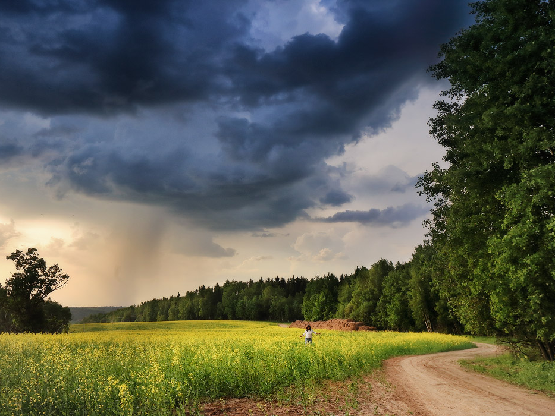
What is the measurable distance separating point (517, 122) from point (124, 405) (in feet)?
55.9

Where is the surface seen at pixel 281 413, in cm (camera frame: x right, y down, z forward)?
(11, 569, 931)

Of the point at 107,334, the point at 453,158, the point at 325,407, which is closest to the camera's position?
the point at 325,407

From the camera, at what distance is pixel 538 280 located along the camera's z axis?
46.7ft

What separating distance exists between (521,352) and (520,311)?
6.45 m

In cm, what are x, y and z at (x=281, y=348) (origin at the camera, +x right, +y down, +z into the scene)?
(23, 801, 1921)

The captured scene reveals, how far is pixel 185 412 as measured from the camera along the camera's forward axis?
916cm

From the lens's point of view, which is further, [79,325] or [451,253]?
[79,325]

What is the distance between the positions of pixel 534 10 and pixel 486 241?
10343 millimetres

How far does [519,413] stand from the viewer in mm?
9888

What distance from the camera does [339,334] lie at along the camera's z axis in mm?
42798

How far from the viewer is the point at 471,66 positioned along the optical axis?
16.8 m

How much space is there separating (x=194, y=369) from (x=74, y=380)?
12.7 ft

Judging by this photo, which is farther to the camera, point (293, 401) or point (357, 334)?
point (357, 334)

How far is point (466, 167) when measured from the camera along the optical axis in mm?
17655

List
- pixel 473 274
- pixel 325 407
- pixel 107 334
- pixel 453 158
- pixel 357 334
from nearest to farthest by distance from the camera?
pixel 325 407 < pixel 473 274 < pixel 453 158 < pixel 107 334 < pixel 357 334

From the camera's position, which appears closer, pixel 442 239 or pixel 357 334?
pixel 442 239

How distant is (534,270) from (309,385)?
9.77 metres

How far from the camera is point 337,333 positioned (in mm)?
47496

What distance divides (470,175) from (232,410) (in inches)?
594

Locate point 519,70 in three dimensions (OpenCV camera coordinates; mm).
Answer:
(10327, -5894, 14618)

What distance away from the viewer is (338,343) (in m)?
23.9

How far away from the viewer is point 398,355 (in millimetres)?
25646
